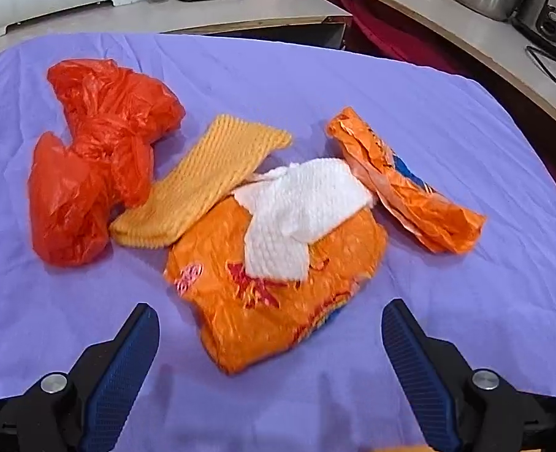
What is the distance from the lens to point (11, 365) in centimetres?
15.6

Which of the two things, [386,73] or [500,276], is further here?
[386,73]

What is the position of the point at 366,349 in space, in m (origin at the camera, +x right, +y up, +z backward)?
(0.051, -0.071, -0.203)

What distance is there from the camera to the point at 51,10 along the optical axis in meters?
0.461

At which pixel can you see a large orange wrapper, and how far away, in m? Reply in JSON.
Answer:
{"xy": [273, 303], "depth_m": 0.188}

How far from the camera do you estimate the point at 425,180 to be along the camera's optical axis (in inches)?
12.01

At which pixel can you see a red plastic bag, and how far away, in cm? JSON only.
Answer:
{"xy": [95, 168], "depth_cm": 19.4}

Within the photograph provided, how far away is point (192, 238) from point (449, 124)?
12.63 inches

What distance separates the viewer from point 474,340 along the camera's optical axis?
217mm

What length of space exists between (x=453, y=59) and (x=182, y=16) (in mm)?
462

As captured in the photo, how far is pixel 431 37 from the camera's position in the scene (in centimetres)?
57.2

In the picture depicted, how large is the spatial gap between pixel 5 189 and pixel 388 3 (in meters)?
0.676

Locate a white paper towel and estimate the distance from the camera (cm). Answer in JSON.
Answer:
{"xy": [298, 211], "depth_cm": 19.9}

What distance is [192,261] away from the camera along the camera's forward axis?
7.06 inches

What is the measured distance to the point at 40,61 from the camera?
33.4 centimetres

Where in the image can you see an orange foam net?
(200, 181)

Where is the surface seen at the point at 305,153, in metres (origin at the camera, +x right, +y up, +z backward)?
(0.022, 0.058, -0.298)

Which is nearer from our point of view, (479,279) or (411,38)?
(479,279)

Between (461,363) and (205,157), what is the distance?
0.212 metres

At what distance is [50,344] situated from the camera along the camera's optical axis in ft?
0.556

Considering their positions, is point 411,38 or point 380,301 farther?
point 411,38
